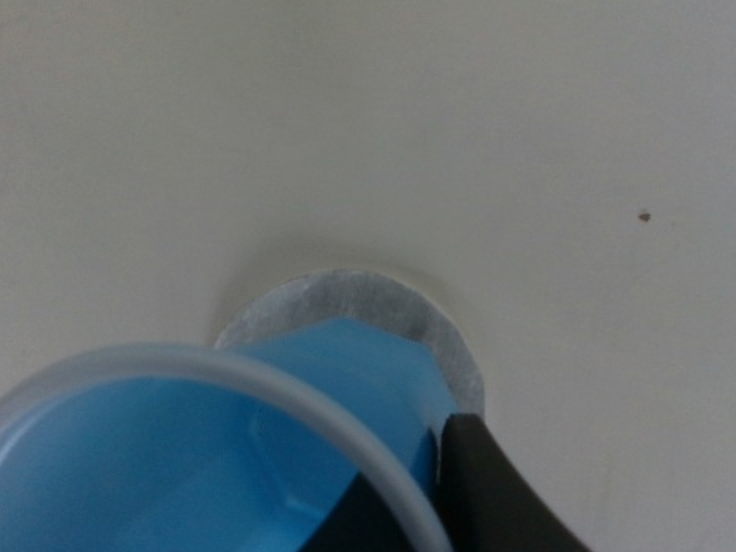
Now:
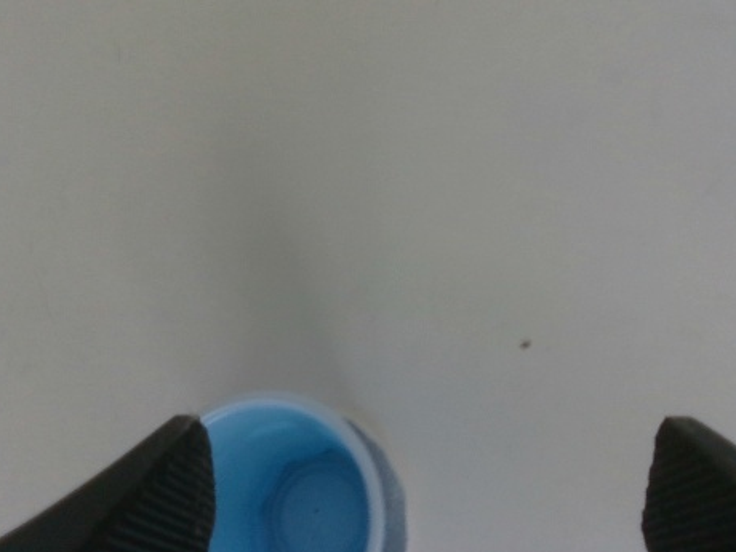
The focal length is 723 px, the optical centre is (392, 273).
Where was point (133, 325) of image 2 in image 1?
[133, 128]
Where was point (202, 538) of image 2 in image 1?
on the gripper
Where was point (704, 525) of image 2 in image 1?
on the gripper
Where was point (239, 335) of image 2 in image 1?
[274, 154]
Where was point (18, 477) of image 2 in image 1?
out of view
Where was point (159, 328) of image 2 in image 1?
[168, 135]
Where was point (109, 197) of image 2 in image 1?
out of view
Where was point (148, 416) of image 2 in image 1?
[156, 250]
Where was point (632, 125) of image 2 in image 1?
out of view
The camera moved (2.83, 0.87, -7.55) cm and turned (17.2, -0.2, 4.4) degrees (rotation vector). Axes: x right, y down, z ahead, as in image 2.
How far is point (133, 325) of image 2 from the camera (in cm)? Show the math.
In image 1: (133, 128)
Lens distortion: small
Corrected for the turn = (133, 128) rotated by (-17.2, 0.2, -4.4) degrees = (137, 367)
Disparity in y = 367 - 325 = 42 px
Pixels from centre = 367 - 273 = 94 px
Depth = (focal length * move down - pixels from centre * move ahead) / disparity = (723 * 0.87 - 94 * (-7.55)) / 42 = (629.01 - (-709.7)) / 42 = 1338.71 / 42 = 31.9 cm
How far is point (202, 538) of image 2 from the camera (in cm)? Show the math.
In image 1: it moves with the camera, so can't triangulate
Depth: about 11.4 cm
